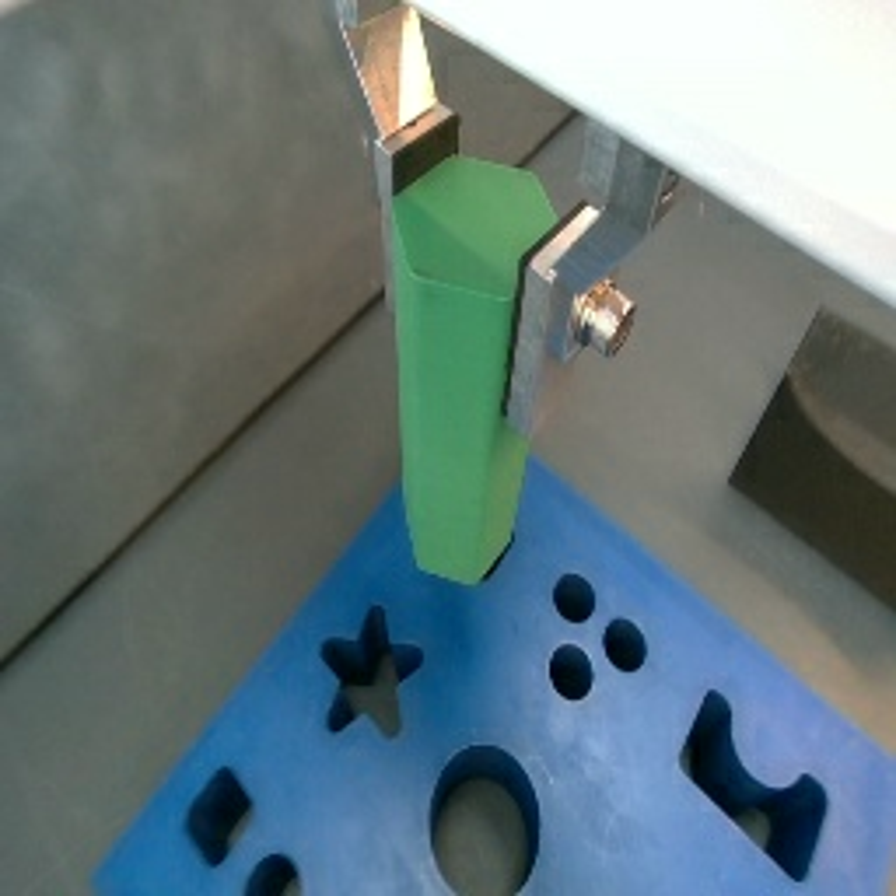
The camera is 11.2 inches above the table.
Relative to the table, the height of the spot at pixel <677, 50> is 9.8 inches.
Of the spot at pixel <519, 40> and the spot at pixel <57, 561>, the spot at pixel <519, 40> is higher.
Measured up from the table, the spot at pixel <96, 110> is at 5.0 inches.
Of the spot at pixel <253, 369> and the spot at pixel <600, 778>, the spot at pixel <600, 778> is higher.
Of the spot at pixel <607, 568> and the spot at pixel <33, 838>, the spot at pixel <33, 838> is lower.
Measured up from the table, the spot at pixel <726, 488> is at 0.0 inches.
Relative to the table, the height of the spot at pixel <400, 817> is 2.0 inches.
